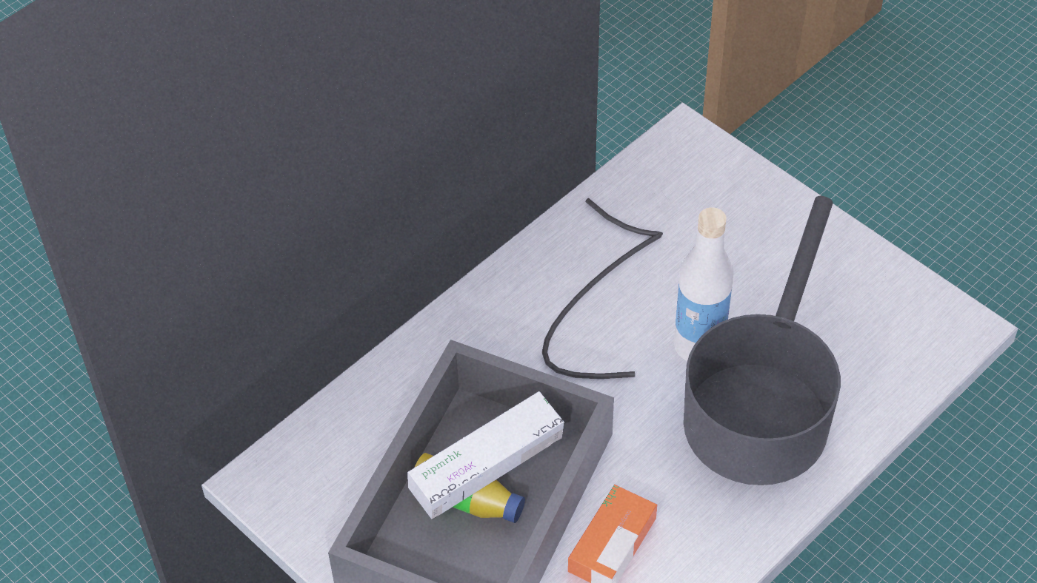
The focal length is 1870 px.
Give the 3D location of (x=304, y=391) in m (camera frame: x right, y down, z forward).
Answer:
(-0.283, 0.132, 2.465)

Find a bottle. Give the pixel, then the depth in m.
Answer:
(703,283), 2.065 m

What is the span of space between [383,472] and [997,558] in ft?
4.110

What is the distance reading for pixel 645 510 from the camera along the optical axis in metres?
2.024

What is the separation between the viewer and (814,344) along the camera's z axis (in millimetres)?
2094

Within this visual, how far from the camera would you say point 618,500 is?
2.032 metres

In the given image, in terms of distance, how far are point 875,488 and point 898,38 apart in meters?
1.014

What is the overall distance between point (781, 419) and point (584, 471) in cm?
24.7

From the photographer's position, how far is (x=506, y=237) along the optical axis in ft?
8.652

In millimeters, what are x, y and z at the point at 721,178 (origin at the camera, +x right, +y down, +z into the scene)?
(256, -142, 2353)

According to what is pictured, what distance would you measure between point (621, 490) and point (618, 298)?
29.0 cm

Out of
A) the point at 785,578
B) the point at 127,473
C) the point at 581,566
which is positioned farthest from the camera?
the point at 785,578

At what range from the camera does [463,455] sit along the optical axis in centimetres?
199.5

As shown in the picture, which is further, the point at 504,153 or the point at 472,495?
the point at 504,153

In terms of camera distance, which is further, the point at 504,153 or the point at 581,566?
the point at 504,153

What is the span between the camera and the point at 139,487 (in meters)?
2.304

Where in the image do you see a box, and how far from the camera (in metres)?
[612, 537], 2.004 metres

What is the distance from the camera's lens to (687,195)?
7.668ft

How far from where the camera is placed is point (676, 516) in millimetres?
2056
